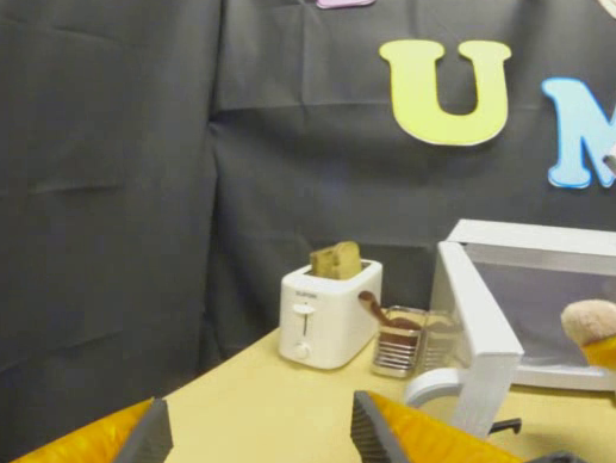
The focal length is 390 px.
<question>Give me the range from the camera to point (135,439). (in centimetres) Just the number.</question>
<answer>9.5</answer>
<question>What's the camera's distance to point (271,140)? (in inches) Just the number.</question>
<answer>41.7</answer>
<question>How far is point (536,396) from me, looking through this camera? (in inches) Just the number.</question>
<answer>19.7</answer>
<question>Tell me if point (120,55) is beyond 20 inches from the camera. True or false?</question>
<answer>true</answer>
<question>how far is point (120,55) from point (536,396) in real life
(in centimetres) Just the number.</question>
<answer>114.2</answer>
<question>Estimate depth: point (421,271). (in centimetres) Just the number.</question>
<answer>97.0</answer>
